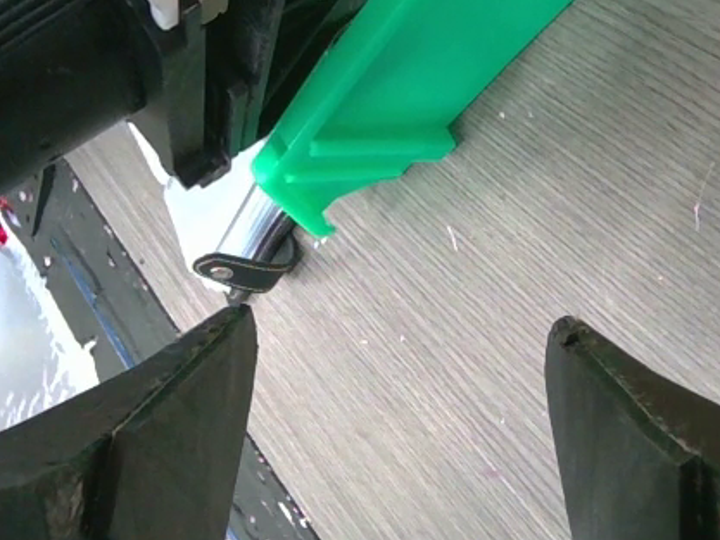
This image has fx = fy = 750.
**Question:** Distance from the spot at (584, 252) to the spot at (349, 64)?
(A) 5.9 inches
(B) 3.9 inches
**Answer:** (B)

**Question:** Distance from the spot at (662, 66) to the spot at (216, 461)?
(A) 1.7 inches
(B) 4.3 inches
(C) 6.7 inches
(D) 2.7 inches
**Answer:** (C)

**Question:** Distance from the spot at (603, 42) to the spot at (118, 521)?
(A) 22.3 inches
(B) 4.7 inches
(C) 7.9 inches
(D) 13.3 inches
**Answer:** (C)

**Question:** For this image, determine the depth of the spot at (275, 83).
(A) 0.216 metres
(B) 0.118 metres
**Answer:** (A)

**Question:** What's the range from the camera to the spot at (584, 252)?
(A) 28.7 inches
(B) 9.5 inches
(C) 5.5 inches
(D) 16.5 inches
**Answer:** (B)

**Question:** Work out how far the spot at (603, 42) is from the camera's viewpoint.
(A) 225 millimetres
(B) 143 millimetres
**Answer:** (A)

